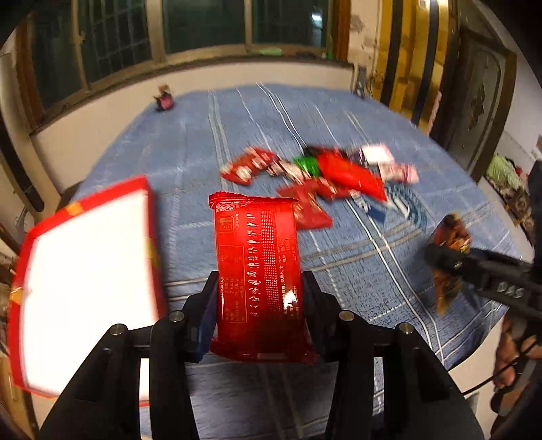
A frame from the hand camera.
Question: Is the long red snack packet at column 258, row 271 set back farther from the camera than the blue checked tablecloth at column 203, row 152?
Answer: no

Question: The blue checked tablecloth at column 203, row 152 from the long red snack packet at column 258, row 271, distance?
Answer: It's about 296 millimetres.

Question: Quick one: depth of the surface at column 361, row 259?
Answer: 204 millimetres, roughly.

